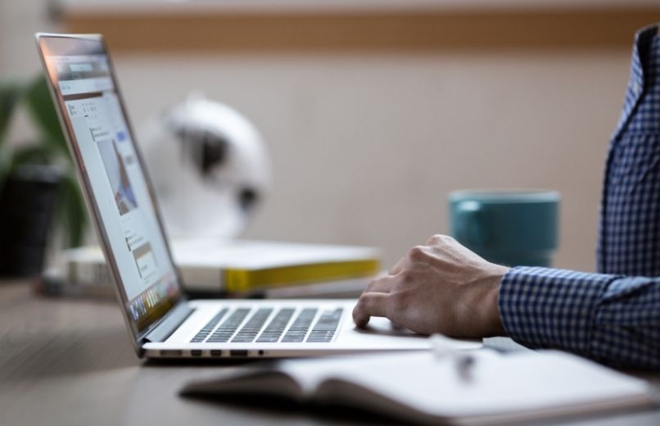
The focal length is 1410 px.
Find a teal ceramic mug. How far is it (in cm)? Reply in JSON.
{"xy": [507, 224], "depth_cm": 122.8}
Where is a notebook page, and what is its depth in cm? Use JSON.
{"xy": [481, 383], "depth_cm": 80.2}
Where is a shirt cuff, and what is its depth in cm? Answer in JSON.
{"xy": [551, 306], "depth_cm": 93.7}
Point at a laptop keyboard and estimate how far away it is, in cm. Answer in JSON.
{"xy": [272, 327], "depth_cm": 103.7}
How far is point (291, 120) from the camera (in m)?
2.116
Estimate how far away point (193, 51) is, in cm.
210.0
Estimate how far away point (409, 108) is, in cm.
209.8
